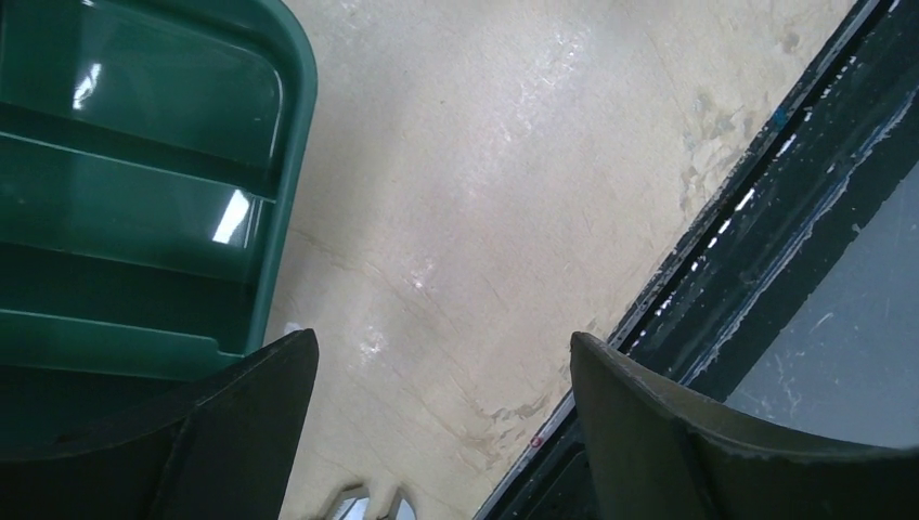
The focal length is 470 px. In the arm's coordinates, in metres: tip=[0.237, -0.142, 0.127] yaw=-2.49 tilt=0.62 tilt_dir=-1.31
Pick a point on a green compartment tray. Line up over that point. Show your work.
Green compartment tray: pixel (157, 89)
Spot straight below the gripper: (395, 250)
Offset right in the image: about -0.103 m
Offset up in the image: about 0.081 m
Image right, in the arm's axes = (cos(yaw), sin(yaw)) = (cos(-2.49), sin(-2.49)) = (-0.795, -0.606)
Image up, in the arm's axes = (-sin(yaw), cos(yaw)) = (0.606, -0.795)
Move = offset right * image right + offset up * image up = -0.103 * (-0.795, -0.606) + 0.081 * (0.606, -0.795) = (0.131, -0.002) m
Target = tip + move = (0.237, -0.142) + (0.131, -0.002) = (0.368, -0.144) m
Length of the move = sqrt(0.131^2 + (-0.002)^2) = 0.131 m
Already lined up (within 0.02 m)? 0.131 >= 0.02, so no
